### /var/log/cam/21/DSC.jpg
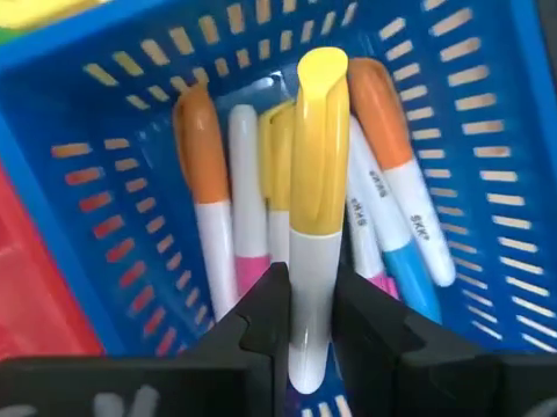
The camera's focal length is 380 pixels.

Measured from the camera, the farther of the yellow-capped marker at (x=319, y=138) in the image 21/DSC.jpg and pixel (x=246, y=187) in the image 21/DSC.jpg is pixel (x=246, y=187) in the image 21/DSC.jpg.
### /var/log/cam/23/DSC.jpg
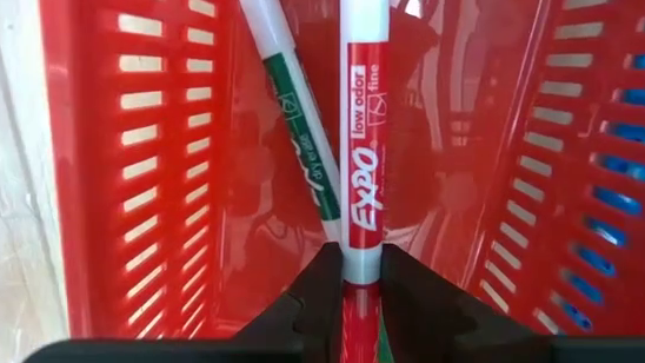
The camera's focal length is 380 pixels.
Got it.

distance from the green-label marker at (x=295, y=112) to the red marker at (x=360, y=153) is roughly 2.7 cm
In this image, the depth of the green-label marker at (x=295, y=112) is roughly 10.3 cm.
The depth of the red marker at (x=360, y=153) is 8.5 cm.
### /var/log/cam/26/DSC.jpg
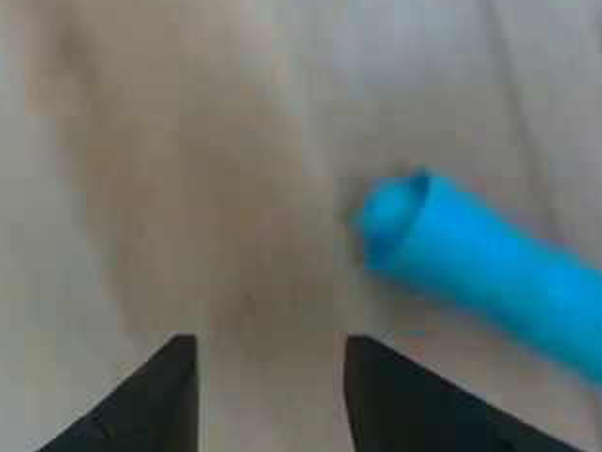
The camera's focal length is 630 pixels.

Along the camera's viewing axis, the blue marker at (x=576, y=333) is 10.3 cm out.
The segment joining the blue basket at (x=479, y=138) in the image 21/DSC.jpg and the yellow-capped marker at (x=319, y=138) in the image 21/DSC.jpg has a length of 5.7 cm.
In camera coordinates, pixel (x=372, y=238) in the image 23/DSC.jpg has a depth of 9.1 cm.
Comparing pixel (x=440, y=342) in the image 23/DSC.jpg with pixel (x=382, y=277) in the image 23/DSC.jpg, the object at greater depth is pixel (x=382, y=277) in the image 23/DSC.jpg.
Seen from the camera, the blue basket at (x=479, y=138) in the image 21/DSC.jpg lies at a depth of 10.5 cm.
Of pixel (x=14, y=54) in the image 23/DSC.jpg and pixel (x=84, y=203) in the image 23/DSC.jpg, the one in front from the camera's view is pixel (x=84, y=203) in the image 23/DSC.jpg.
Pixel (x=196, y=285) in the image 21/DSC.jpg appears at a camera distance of 13.5 cm.
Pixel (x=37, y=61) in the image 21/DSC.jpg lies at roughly 7.4 cm from the camera.
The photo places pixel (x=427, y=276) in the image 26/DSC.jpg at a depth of 10.1 cm.
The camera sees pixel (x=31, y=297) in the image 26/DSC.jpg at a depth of 11.0 cm.
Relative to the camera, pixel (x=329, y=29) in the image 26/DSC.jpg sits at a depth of 10.7 cm.
